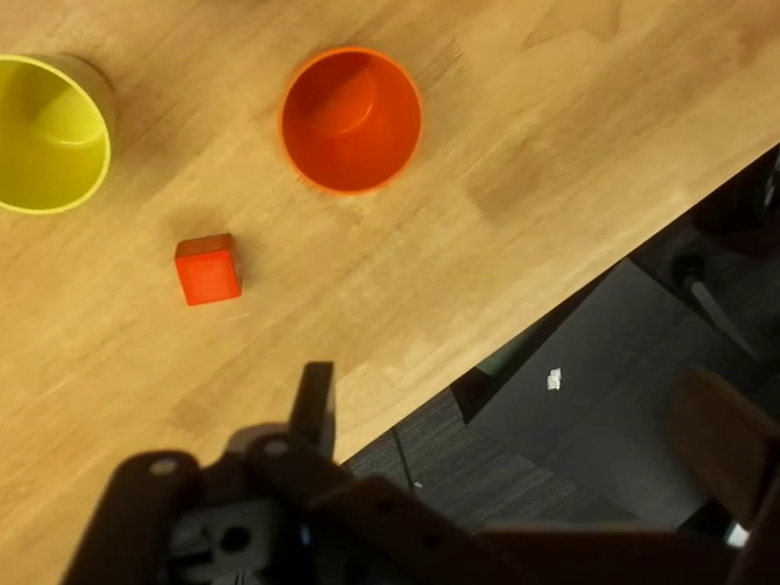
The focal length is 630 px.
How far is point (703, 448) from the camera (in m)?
0.145
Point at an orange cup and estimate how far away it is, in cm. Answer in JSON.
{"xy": [352, 122], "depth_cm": 41.2}
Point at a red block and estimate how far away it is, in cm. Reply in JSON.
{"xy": [210, 270], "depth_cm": 41.8}
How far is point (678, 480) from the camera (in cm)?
103.9
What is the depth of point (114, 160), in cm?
40.2
